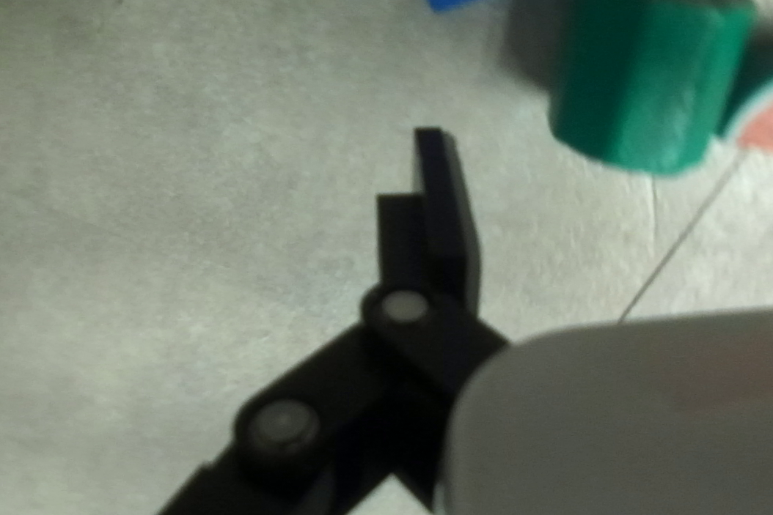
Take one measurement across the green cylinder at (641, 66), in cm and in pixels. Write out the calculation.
True size: about 3.9 cm
Opposite edges: (562, 39), (728, 96)
Size in pixels = sqrt((728 - 562)^2 + (96 - 39)^2) = 176 px
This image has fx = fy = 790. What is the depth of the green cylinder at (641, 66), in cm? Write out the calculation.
Distance from the camera = focal length * true size / size in pixels = 790 * 3.9 / 176 = 17.5 cm
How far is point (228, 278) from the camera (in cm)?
25.1
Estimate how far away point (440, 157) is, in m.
0.133
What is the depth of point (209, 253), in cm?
24.7
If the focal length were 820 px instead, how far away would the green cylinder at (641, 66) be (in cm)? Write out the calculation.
Distance from the camera = focal length * true size / size in pixels = 820 * 3.9 / 176 = 18.2 cm
